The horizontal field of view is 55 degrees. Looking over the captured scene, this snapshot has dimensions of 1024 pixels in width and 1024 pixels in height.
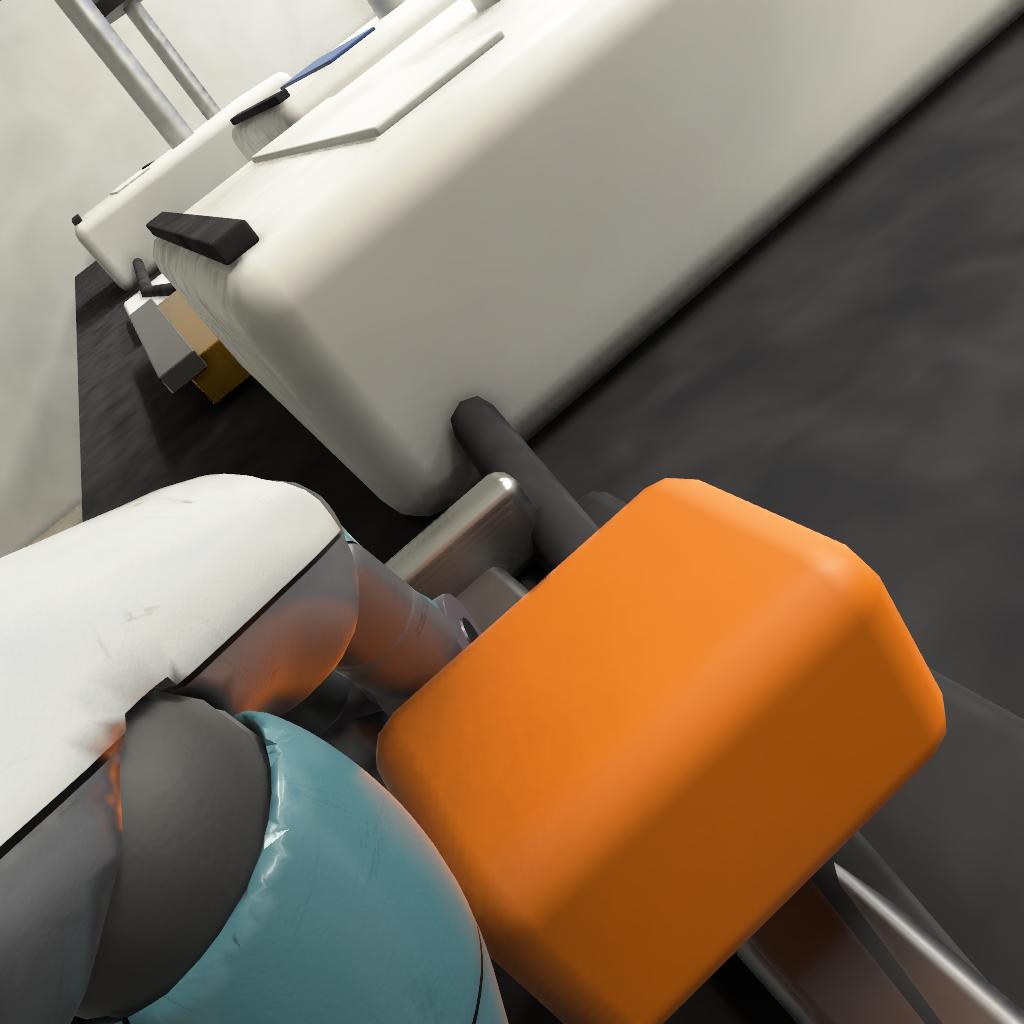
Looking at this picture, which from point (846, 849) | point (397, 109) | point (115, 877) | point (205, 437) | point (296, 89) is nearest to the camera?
point (115, 877)

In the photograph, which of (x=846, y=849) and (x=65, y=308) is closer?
(x=846, y=849)

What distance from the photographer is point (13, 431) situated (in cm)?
458.2

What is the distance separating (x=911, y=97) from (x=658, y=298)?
0.590 ft

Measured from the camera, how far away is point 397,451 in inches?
17.93

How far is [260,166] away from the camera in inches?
29.68

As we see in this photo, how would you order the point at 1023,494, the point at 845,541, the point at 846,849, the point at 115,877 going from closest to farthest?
the point at 115,877 < the point at 846,849 < the point at 1023,494 < the point at 845,541

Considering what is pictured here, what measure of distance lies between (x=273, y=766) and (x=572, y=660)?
0.252 feet

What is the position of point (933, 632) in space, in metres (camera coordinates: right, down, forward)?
(0.116, 0.033, 0.270)

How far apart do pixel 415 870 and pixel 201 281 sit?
0.48 m

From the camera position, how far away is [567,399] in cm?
48.9

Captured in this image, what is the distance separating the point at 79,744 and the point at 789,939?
0.472ft

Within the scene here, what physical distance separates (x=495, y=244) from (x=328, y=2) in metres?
4.82

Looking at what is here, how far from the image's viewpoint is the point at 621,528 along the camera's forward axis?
187mm

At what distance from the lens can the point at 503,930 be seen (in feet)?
0.46

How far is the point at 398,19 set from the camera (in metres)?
1.35

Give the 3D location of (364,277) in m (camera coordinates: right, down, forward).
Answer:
(-0.064, -0.102, 0.425)

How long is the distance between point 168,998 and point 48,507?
16.895 ft

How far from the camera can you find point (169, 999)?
0.09 metres

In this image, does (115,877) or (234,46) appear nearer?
(115,877)

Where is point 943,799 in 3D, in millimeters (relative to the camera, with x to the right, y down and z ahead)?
(88, 59, 200)

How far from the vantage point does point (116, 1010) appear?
0.292ft
